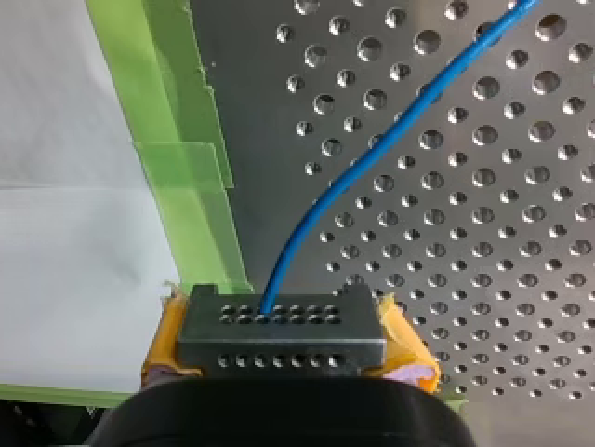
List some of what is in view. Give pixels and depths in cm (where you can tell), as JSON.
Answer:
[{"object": "cable", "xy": [376, 151]}, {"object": "table", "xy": [527, 280], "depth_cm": 27.5}]

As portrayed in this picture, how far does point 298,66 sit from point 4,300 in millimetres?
280

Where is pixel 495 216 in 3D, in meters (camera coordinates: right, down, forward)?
(0.087, -0.003, 0.251)

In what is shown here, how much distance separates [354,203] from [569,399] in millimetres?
180

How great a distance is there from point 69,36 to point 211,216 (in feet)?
0.337

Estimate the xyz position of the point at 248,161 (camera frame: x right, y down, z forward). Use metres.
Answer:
(-0.022, -0.028, 0.254)

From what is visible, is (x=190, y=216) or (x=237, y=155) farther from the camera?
(x=190, y=216)

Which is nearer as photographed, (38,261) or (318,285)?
(318,285)

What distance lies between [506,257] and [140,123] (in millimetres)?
179

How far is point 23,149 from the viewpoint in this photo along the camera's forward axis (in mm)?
281

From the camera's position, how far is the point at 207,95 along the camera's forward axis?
0.774ft

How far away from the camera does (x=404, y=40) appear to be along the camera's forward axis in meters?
0.207

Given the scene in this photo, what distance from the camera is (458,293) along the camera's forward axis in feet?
0.947

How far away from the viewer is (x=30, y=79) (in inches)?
9.88

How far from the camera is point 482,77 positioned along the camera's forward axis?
8.33 inches

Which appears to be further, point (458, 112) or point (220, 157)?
point (220, 157)

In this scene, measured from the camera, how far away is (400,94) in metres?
0.221

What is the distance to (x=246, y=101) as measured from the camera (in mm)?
234
